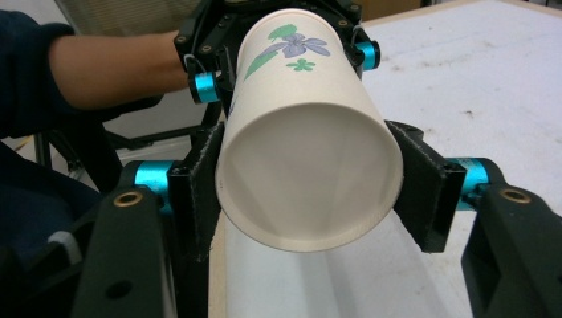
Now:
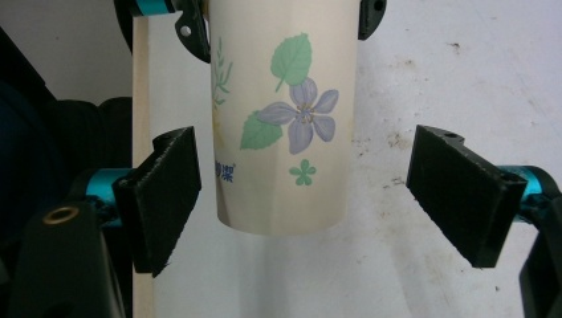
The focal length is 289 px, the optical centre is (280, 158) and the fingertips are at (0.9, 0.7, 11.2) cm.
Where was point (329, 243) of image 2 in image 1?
[385, 277]
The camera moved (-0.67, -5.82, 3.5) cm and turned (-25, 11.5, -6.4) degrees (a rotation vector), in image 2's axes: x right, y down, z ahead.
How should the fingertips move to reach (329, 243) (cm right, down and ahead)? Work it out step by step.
In image 1: (385, 277)
Lens distortion: small
Without the rotation = (385, 277) rotated by (25, -11.5, 6.4) degrees = (311, 149)
Shift in y = 149 - 243 = -94 px
Pixels from centre = 149 - 158 = -9 px
Depth = (focal length * move down - pixels from centre * move ahead) / shift = (289 * (-5.82) - (-9) * 3.5) / (-94) = (-1681.98 - (-31.5)) / (-94) = -1650.48 / (-94) = 17.6 cm
Right of the camera = (x - centre x) * depth / focal length = (329 - 280) * 17.6 / 289 = 3.0 cm
Down from the camera = (y - centre y) * depth / focal length = (243 - 158) * 17.6 / 289 = 5.2 cm
Offset = (right, down, depth) - fingertips = (3.0, 5.2, 17.6) - (0.9, 0.7, 11.2) = (2.1, 4.5, 6.4) cm
Between the fingers? no
